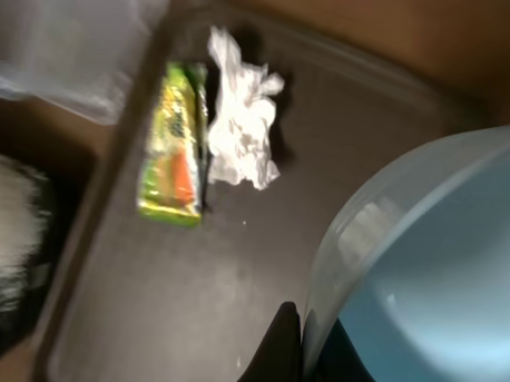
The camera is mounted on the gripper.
Longest side of the snack wrapper located at (x=173, y=172) — how long?
130 mm
What's the length of the vector from the snack wrapper located at (x=173, y=172) to the black tray located at (x=173, y=291)?
108 mm
Need the closer of the black tray located at (x=173, y=291) and the white tissue located at (x=239, y=149) to the camera.
the white tissue
